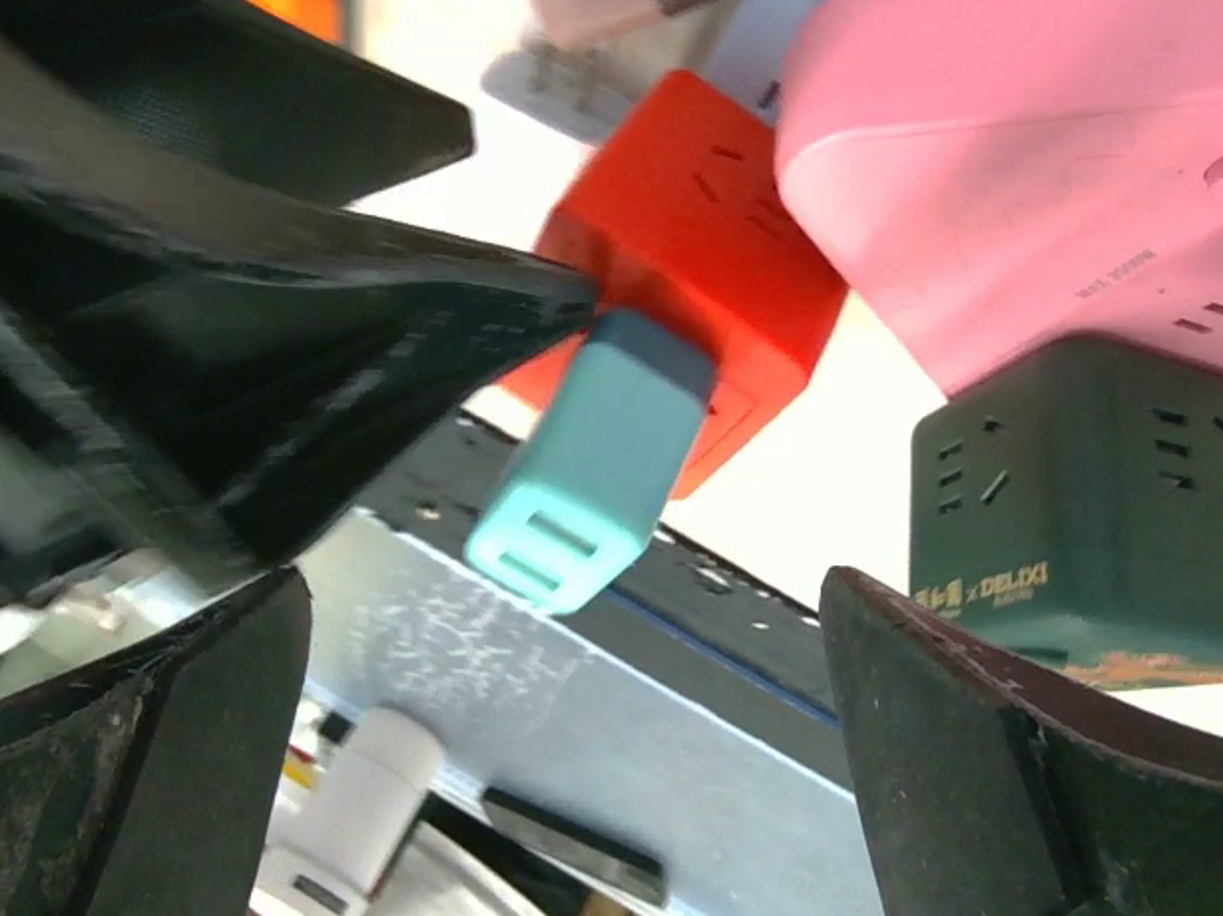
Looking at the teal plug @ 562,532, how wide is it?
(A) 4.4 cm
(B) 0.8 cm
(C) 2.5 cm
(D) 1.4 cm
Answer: (C)
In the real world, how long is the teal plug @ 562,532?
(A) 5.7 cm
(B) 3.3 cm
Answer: (A)
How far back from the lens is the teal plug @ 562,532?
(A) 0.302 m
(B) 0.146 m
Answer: (B)
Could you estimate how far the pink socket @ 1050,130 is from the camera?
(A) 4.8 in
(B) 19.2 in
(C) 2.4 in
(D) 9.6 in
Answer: (A)
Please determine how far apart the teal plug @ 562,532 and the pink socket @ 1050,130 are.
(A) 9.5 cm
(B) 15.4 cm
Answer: (A)
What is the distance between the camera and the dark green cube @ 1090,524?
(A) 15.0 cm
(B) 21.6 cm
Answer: (A)
